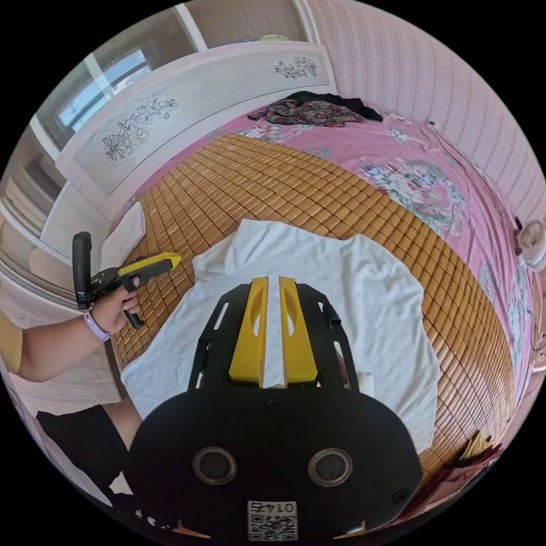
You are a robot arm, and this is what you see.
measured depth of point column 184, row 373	23.0cm
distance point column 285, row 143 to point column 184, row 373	67.6cm
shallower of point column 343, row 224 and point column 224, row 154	point column 343, row 224
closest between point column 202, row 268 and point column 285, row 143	point column 202, row 268
